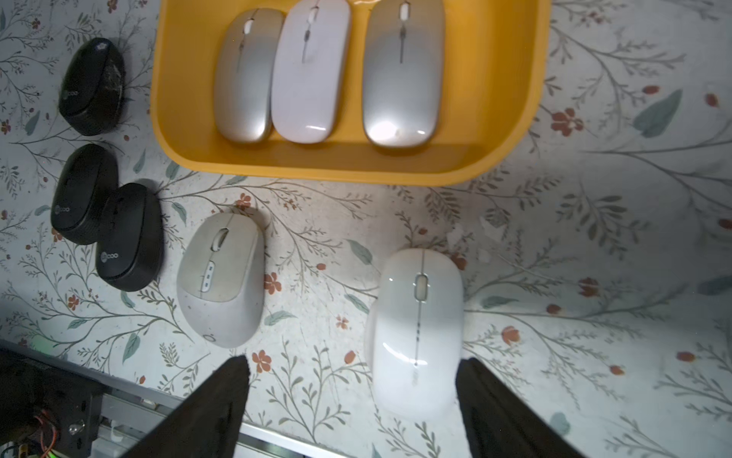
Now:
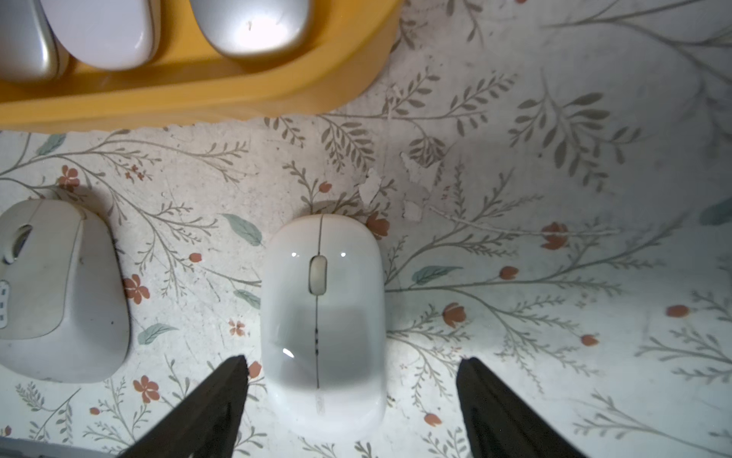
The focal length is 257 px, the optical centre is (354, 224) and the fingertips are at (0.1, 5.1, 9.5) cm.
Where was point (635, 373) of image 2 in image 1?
[655, 403]
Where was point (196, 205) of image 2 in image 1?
[329, 231]
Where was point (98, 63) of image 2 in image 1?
[290, 138]
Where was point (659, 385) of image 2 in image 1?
[674, 416]
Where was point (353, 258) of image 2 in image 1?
[443, 280]
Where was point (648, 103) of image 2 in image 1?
[654, 206]
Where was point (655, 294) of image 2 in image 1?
[667, 340]
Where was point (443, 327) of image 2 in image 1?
[501, 344]
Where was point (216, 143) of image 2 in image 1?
[351, 193]
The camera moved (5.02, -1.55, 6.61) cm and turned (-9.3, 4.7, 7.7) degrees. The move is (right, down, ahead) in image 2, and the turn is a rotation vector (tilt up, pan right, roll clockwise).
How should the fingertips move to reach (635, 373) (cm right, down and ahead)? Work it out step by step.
In image 1: (655, 403)
Lens distortion: small
With the camera's turn undone = (655, 403) rotated by (9.3, -4.7, -7.7) degrees = (605, 303)
Disparity in y = 303 - 373 = -70 px
Pixels from centre = 303 - 224 = 79 px
Depth = (focal length · move down - pixels from centre · move ahead) / disparity = (257 · (-1.55) - 79 · 6.61) / (-70) = (-398.35 - 522.19) / (-70) = -920.54 / (-70) = 13.2 cm
Right of the camera ≈ 14.5 cm
Down from the camera ≈ 7.2 cm
Offset = (right, down, depth) - fingertips = (14.5, 7.2, 13.2) - (0.1, 5.1, 9.5) = (14.4, 2.1, 3.7) cm
Between the fingers? no
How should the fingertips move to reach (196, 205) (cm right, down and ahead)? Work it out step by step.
In image 1: (329, 231)
Lens distortion: small
With the camera's turn undone = (329, 231) rotated by (9.3, -4.7, -7.7) degrees = (306, 194)
Disparity in x = 306 - 196 = 110 px
Pixels from centre = 306 - 354 = -48 px
Depth = (focal length · move right - pixels from centre · move ahead) / disparity = (257 · 5.02 - (-48) · 6.61) / 110 = (1290.14 - (-317.28)) / 110 = 1607.42 / 110 = 14.6 cm
Right of the camera = (x - centre x) · depth / focal length = (196 - 354) · 14.6 / 257 = -9.0 cm
Down from the camera = (y - centre y) · depth / focal length = (205 - 224) · 14.6 / 257 = -1.1 cm
Offset = (right, down, depth) - fingertips = (-9.0, -1.1, 14.6) - (0.1, 5.1, 9.5) = (-9.1, -6.2, 5.1) cm
Between the fingers? no
